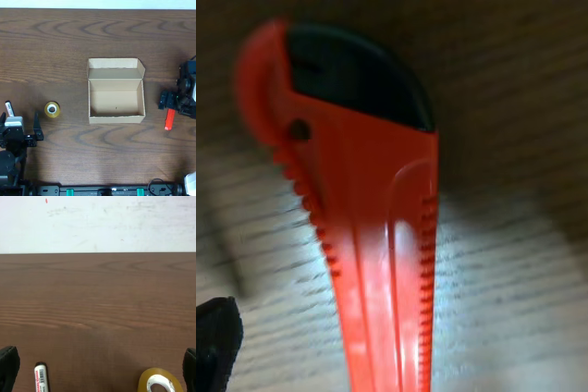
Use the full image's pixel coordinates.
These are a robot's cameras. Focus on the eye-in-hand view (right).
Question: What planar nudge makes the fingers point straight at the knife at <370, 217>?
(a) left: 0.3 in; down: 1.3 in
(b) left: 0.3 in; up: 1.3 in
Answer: b

